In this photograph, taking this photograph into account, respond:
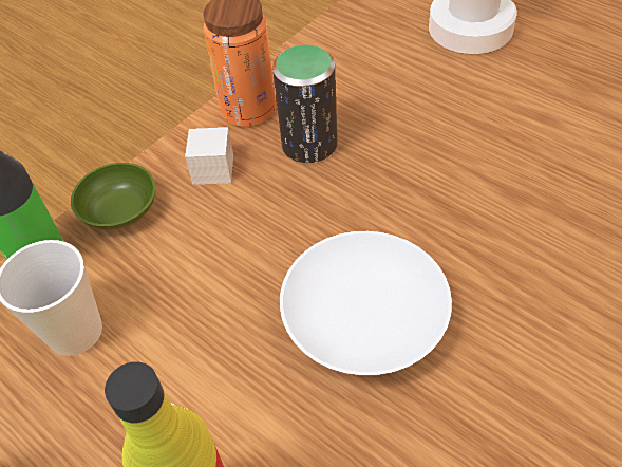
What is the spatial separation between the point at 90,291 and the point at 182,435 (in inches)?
9.76

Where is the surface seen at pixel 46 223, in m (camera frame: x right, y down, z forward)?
(-0.263, -0.010, 0.689)

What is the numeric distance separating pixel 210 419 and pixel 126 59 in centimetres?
174.5

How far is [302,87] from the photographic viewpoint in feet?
2.36

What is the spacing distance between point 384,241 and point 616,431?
266 mm

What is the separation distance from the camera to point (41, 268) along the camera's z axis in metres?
0.65

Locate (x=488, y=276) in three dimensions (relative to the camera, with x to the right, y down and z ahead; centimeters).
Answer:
(17.8, 4.3, 70.1)

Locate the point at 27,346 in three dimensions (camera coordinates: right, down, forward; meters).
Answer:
(-0.278, 0.110, 0.678)

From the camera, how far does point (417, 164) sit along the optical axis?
0.80 metres

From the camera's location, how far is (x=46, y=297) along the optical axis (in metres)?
0.67

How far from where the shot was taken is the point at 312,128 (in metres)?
0.77

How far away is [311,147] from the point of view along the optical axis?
30.99 inches

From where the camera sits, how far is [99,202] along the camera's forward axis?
78.6 centimetres

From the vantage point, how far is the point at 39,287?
661 mm

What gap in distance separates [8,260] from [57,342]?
0.09 m

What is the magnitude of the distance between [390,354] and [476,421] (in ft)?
0.31

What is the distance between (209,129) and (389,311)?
29.5cm

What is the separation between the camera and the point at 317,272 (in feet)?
2.28
